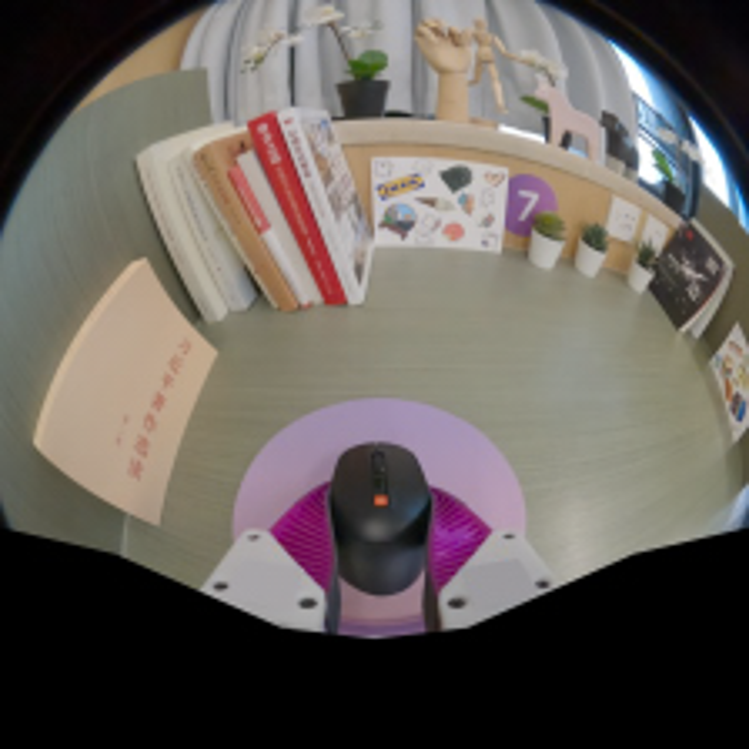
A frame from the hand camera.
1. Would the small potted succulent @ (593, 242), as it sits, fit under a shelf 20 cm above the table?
yes
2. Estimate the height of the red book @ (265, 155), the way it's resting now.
21.8 cm
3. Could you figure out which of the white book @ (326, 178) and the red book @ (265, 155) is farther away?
the white book
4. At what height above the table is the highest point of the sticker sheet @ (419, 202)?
13.7 cm
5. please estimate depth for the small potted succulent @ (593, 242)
35.8 cm
